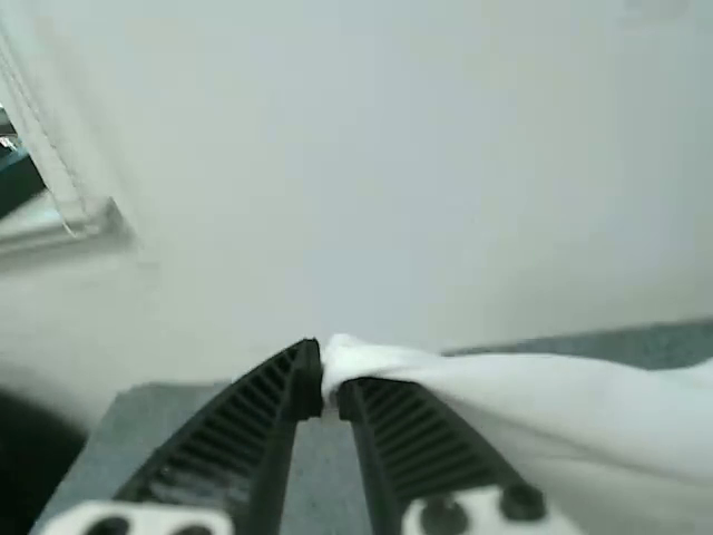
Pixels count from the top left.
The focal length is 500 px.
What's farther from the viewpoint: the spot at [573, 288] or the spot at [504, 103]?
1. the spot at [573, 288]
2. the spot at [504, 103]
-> 1
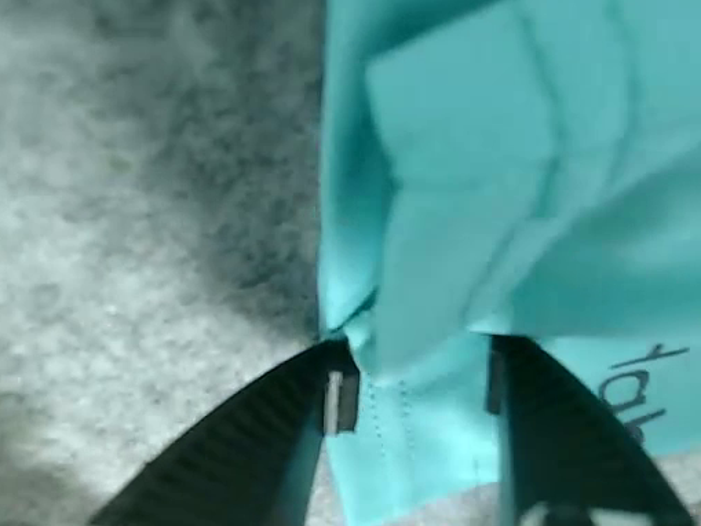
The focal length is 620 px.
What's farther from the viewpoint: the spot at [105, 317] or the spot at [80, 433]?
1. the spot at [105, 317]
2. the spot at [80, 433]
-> 2
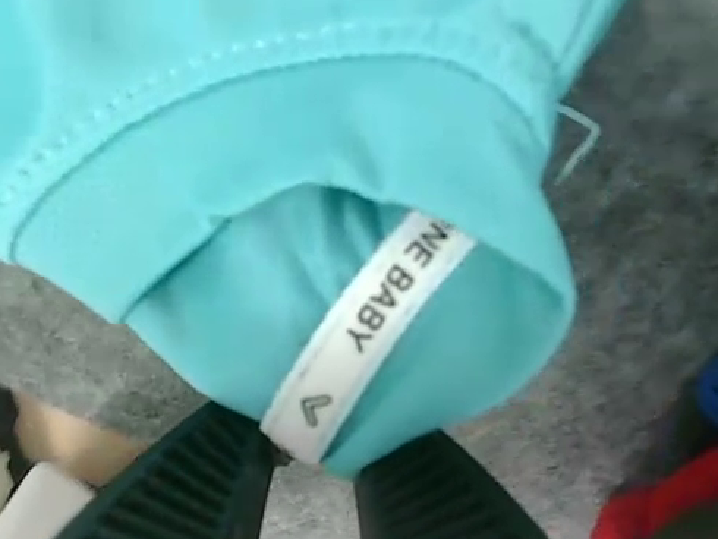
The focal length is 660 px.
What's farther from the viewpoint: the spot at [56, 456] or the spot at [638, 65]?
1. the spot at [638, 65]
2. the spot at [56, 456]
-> 2
